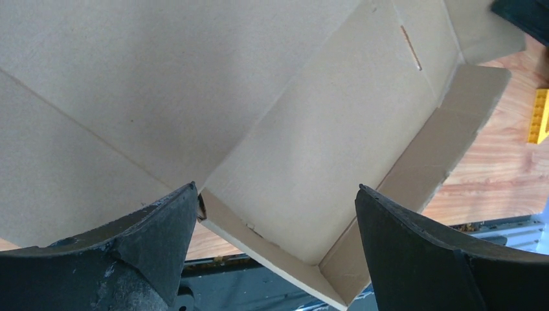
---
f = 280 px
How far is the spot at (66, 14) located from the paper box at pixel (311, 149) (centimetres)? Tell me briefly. roughly 20.7 cm
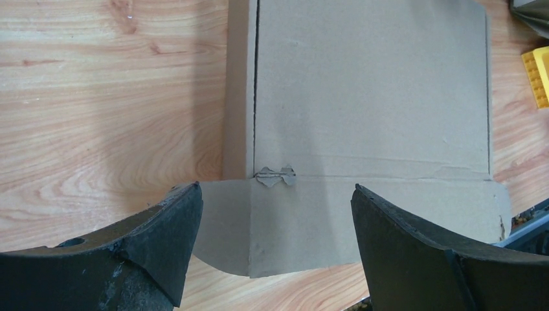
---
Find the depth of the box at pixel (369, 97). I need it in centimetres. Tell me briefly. It's roughly 21.4 cm from the lens.
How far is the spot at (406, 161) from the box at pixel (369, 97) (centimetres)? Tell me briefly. Around 6.2 cm.
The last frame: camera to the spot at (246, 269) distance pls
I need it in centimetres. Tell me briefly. It's 16.2 cm away.
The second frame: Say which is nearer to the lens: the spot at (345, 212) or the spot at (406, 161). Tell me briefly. It looks like the spot at (345, 212) is nearer.
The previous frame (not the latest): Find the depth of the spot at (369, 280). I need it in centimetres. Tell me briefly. Close to 27.2 cm.
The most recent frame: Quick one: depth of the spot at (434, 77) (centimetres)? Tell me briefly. About 24.8 cm.
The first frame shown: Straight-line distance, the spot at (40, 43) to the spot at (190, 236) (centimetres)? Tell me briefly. Somewhere around 14.5 cm.
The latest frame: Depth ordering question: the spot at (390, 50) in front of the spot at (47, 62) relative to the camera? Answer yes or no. No.
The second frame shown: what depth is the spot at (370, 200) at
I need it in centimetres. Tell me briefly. Around 12.1 cm.
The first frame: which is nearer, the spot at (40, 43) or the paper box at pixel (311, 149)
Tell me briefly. The spot at (40, 43) is in front.
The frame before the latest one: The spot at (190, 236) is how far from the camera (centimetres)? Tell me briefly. 13.7 cm, roughly.
